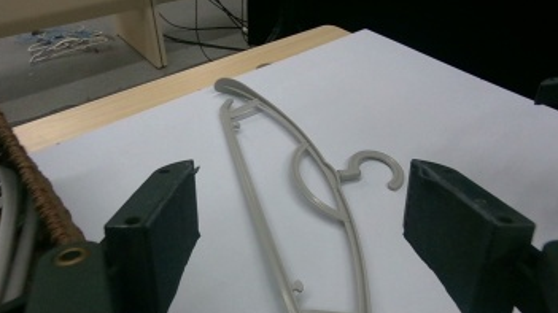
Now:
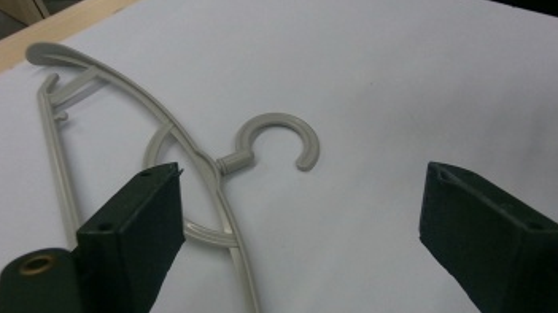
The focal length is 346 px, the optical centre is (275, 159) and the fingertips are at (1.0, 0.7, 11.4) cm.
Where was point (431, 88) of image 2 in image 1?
[488, 157]
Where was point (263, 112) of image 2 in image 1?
[368, 148]
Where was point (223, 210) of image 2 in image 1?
[340, 199]
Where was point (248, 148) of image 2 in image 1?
[357, 168]
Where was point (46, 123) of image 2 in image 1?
[227, 128]
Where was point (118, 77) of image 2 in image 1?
[272, 107]
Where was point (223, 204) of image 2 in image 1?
[341, 196]
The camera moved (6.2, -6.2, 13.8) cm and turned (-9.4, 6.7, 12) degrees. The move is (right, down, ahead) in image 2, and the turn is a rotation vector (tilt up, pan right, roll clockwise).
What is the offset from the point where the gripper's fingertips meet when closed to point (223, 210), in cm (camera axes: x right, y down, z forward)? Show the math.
Same point in image 1: (340, 199)
Lens distortion: small
Corrected for the turn = (340, 199) rotated by (9.4, -6.7, -12) degrees = (300, 132)
Disparity in y = 132 - 210 = -78 px
Pixels from centre = 132 - 159 = -27 px
Depth = (focal length · move down - pixels from centre · move ahead) / disparity = (346 · (-6.2) - (-27) · 13.8) / (-78) = (-2145.2 - (-372.6)) / (-78) = -1772.6 / (-78) = 22.7 cm
Right of the camera = (x - centre x) · depth / focal length = (223 - 275) · 22.7 / 346 = -3.4 cm
Down from the camera = (y - centre y) · depth / focal length = (210 - 159) · 22.7 / 346 = 3.3 cm
Offset = (right, down, depth) - fingertips = (-3.4, 3.3, 22.7) - (1.0, 0.7, 11.4) = (-4.4, 2.6, 11.3) cm
Would closing now pinch that exact spot? no
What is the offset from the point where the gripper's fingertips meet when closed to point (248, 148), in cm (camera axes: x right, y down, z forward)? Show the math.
Same point in image 1: (357, 168)
Lens distortion: small
Corrected for the turn = (357, 168) rotated by (9.4, -6.7, -12) degrees = (310, 99)
Disparity in x = 310 - 248 = 62 px
Pixels from centre = 310 - 275 = 35 px
Depth = (focal length · move right - pixels from centre · move ahead) / disparity = (346 · 6.2 - 35 · 13.8) / 62 = (2145.2 - 483) / 62 = 1662.2 / 62 = 26.8 cm
Right of the camera = (x - centre x) · depth / focal length = (248 - 275) · 26.8 / 346 = -2.1 cm
Down from the camera = (y - centre y) · depth / focal length = (148 - 159) · 26.8 / 346 = -0.9 cm
Offset = (right, down, depth) - fingertips = (-2.1, -0.9, 26.8) - (1.0, 0.7, 11.4) = (-3.1, -1.6, 15.4) cm
Would closing now pinch that exact spot? no
